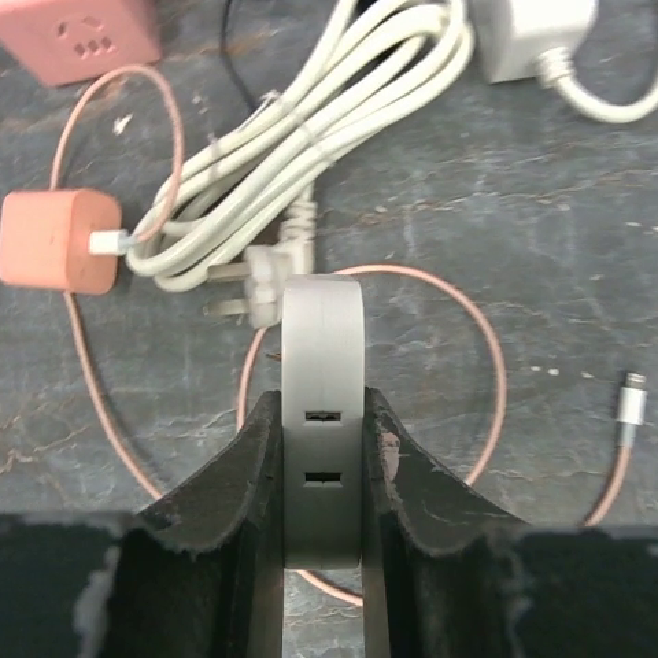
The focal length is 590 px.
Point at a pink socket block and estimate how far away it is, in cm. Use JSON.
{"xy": [70, 40], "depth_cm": 25.9}
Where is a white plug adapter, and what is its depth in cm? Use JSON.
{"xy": [522, 28], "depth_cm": 22.3}
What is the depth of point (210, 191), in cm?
25.9
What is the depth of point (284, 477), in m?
0.091
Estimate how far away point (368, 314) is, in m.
0.263
